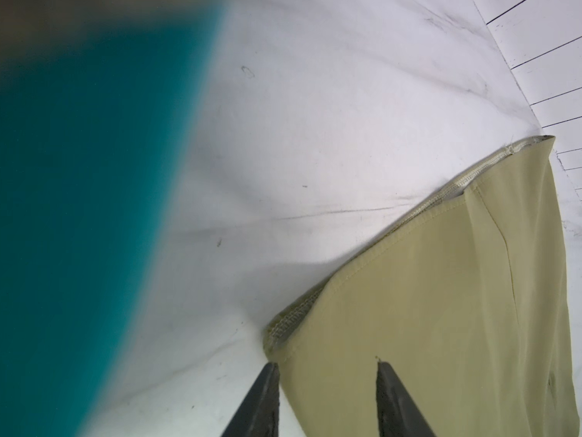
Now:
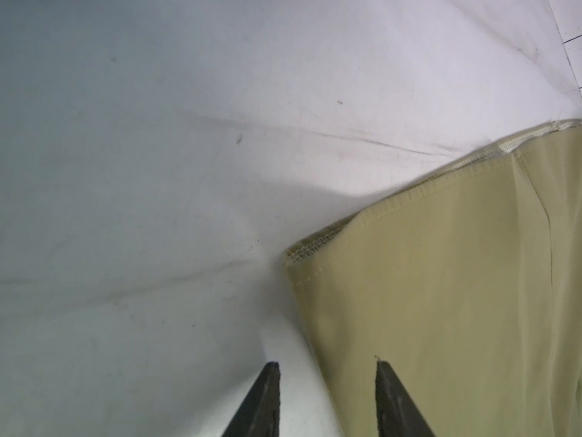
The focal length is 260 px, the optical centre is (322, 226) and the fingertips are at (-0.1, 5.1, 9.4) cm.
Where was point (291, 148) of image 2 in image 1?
[265, 237]
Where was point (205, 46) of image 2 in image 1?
[183, 173]
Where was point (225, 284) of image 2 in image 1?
[217, 366]
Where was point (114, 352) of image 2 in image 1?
out of view
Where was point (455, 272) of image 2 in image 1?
[423, 305]
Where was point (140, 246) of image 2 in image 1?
[143, 352]
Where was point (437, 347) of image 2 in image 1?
[411, 375]
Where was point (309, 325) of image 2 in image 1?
[290, 394]
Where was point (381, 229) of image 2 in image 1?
[351, 285]
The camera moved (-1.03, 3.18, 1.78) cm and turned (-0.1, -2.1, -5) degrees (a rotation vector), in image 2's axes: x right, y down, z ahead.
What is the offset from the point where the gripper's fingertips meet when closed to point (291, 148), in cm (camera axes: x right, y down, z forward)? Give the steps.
Same point in image 1: (265, 237)
Lens distortion: small
Without the rotation = (265, 237) rotated by (0.1, 2.1, 5) degrees = (274, 232)
Disparity in y = 232 - 148 = 84 px
Pixels from centre = 232 - 226 = 6 px
Depth = (focal length * move down - pixels from centre * move ahead) / disparity = (260 * 3.18 - 6 * 1.78) / 84 = (826.8 - 10.68) / 84 = 816.12 / 84 = 9.7 cm
Right of the camera: about -1.2 cm
Down from the camera: about -2.7 cm
Offset = (right, down, depth) - fingertips = (-1.2, -2.7, 9.7) - (-0.1, 5.1, 9.4) = (-1.1, -7.8, 0.3) cm
Between the fingers? no
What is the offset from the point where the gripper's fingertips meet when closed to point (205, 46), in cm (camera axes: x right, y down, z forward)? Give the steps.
Same point in image 1: (183, 173)
Lens distortion: small
Without the rotation = (183, 173) rotated by (0.1, 2.1, 5) degrees = (200, 162)
Disparity in y = 162 - 46 = 116 px
Pixels from centre = 162 - 226 = -64 px
Depth = (focal length * move down - pixels from centre * move ahead) / disparity = (260 * 3.18 - (-64) * 1.78) / 116 = (826.8 - (-113.92)) / 116 = 940.72 / 116 = 8.1 cm
Right of the camera: about -3.7 cm
Down from the camera: about -5.3 cm
Offset = (right, down, depth) - fingertips = (-3.7, -5.3, 8.1) - (-0.1, 5.1, 9.4) = (-3.6, -10.4, -1.3) cm
Between the fingers? no
